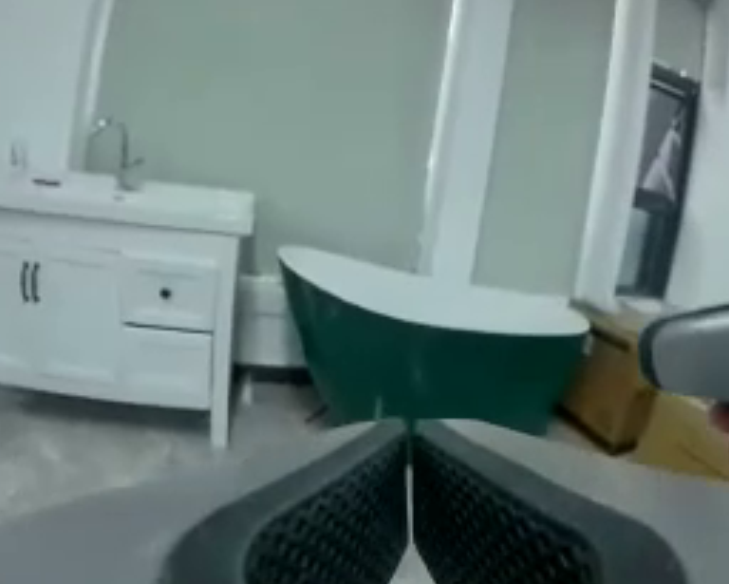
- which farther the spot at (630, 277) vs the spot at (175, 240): The spot at (630, 277)
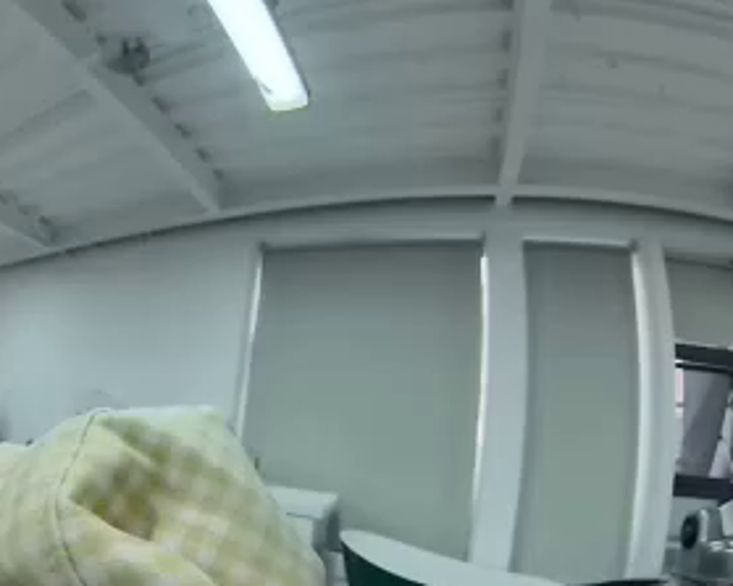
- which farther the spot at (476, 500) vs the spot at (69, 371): The spot at (69, 371)
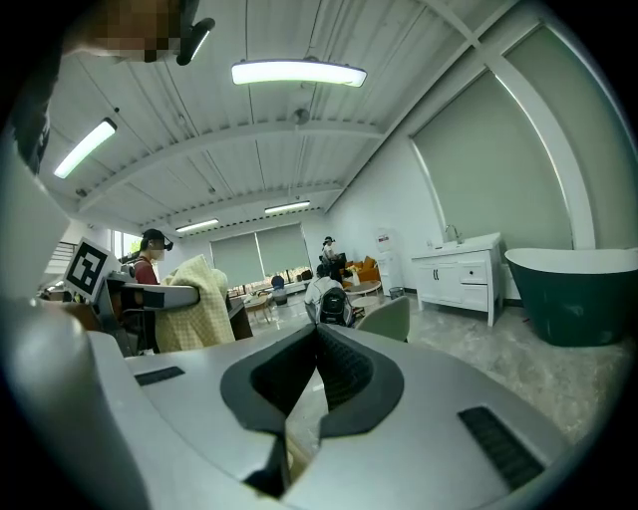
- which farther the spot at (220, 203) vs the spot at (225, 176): The spot at (220, 203)
